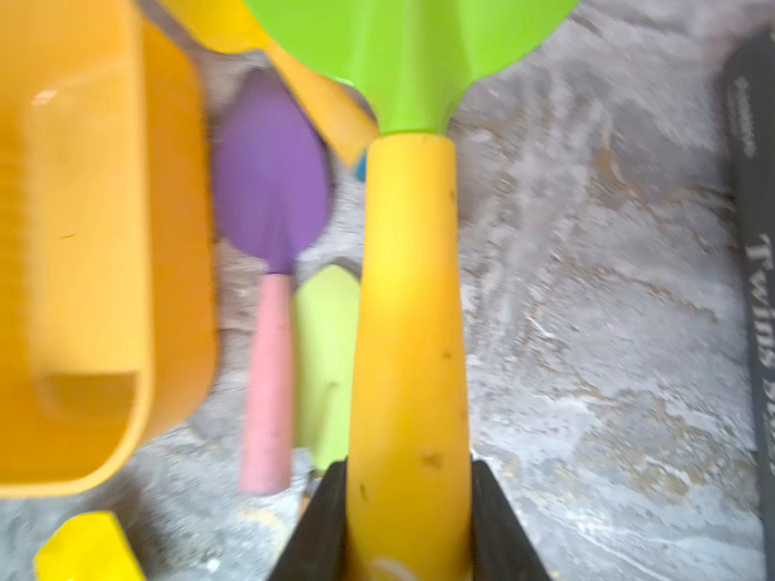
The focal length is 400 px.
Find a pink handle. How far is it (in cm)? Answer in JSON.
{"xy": [268, 439], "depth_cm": 20.0}
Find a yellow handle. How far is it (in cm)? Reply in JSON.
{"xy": [407, 478], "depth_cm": 6.1}
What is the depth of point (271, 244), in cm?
23.6
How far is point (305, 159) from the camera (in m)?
0.23
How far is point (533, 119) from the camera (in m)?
0.22
